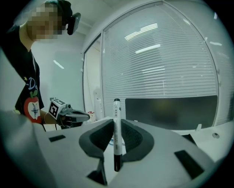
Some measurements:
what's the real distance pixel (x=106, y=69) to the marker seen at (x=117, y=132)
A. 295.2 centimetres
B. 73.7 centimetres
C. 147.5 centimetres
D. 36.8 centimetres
B
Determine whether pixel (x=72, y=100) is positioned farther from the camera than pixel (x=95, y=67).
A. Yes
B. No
B
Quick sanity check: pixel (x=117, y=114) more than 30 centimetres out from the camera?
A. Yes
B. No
B
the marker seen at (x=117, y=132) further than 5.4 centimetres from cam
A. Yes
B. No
A
